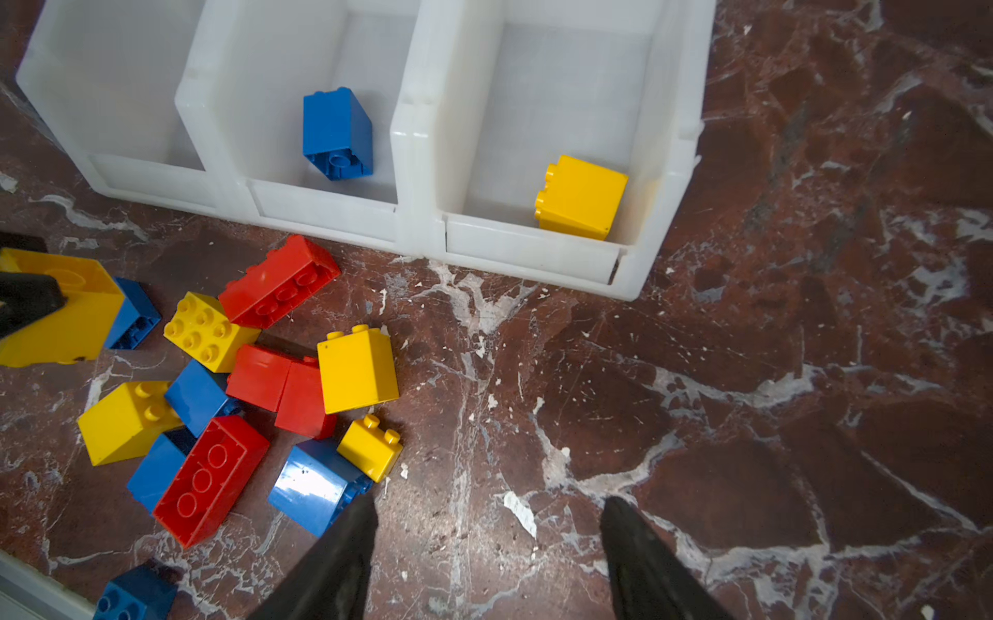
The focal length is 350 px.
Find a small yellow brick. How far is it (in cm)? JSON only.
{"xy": [374, 448], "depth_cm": 20.7}
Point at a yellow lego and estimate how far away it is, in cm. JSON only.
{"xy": [577, 203], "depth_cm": 19.0}
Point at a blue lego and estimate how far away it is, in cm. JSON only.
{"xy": [336, 119], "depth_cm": 21.7}
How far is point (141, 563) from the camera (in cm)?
23.3
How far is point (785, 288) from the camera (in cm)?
20.1
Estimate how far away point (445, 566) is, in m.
0.207
